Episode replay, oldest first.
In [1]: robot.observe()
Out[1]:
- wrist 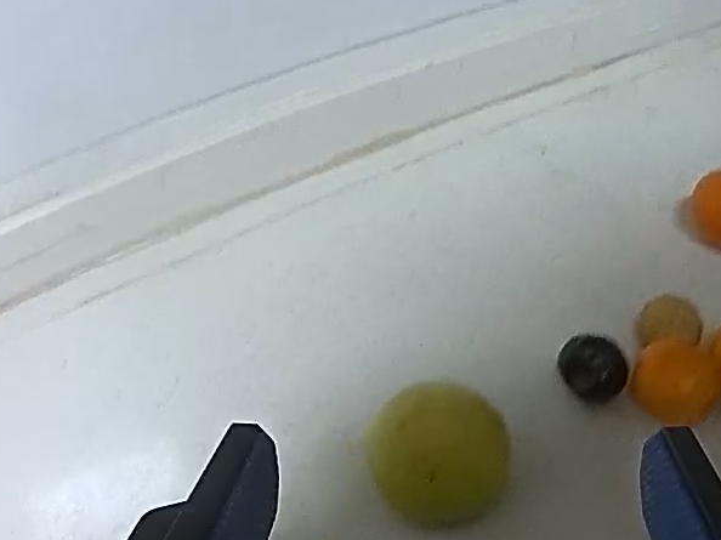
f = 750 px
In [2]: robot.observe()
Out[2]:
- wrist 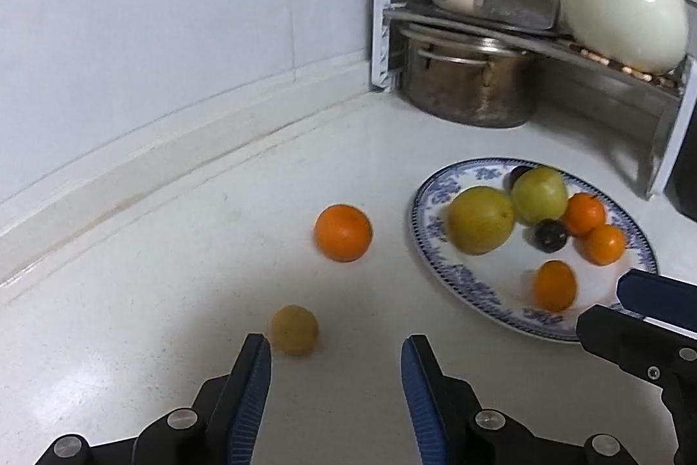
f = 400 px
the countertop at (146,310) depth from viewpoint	24.8 cm
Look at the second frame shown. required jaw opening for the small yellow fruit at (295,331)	3.0 cm
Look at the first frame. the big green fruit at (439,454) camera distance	22.7 cm
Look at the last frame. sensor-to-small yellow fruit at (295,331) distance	21.3 cm
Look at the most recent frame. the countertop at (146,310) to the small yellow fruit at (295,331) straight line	11.3 cm
